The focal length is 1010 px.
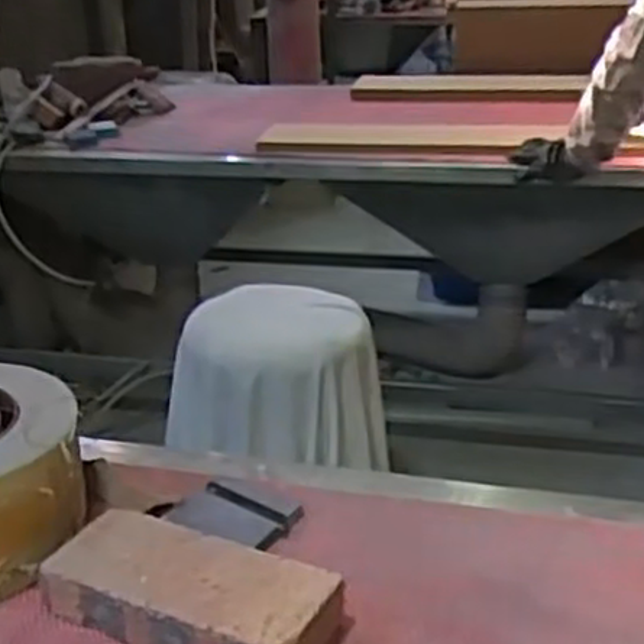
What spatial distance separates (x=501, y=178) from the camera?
219.0cm

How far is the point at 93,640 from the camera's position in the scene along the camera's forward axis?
0.784 m

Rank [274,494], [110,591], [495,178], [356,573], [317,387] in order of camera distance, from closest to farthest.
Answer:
[110,591], [356,573], [274,494], [317,387], [495,178]

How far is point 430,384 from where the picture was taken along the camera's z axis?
2954mm

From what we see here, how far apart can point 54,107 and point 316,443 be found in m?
1.299

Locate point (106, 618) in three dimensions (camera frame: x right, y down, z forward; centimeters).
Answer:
(-16.8, 23.1, 78.4)

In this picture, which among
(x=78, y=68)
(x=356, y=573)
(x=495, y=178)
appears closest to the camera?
(x=356, y=573)

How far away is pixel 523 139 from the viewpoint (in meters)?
2.192

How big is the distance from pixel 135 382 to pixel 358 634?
193.7cm

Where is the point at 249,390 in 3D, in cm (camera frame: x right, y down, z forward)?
(-12.5, 11.7, 174.0)

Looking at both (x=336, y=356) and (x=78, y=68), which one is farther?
(x=78, y=68)

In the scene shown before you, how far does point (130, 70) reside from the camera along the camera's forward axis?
9.140 feet

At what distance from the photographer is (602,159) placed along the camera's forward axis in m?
2.054

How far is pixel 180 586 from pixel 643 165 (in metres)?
1.588

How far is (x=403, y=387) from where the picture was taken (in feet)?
9.686

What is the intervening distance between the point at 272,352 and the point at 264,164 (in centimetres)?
77.2

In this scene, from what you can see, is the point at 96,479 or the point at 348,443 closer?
the point at 96,479

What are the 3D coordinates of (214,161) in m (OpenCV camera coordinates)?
(-0.273, -0.410, 2.562)

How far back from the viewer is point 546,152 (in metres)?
2.146

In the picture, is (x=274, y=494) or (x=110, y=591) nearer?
(x=110, y=591)

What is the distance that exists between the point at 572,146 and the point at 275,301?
0.701m

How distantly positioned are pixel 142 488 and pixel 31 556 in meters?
0.167

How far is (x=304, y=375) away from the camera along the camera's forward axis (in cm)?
174.3
